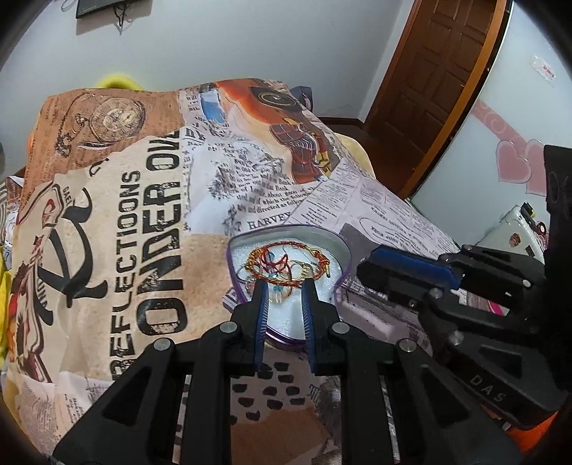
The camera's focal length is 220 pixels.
**The purple heart-shaped tin seen at (286, 229) or the brown door seen at (435, 89): which one is farther away from the camera?**
The brown door.

**What's the distance from my viewpoint to pixel (428, 264)?**
10.2 cm.

**Please compute the straight-line distance between pixel (196, 199) and pixel (146, 102).**
39.6 cm.

**Pixel (196, 199) — depth?**
19.5 cm.

**how far away is pixel (223, 219) from the camera in this shot**
19.2 cm.

**Give the depth of pixel (146, 102) relative to the camera.**
36.7 cm.

**Check which of pixel (405, 101) and pixel (444, 140) is farther from the camera.**
Pixel (405, 101).

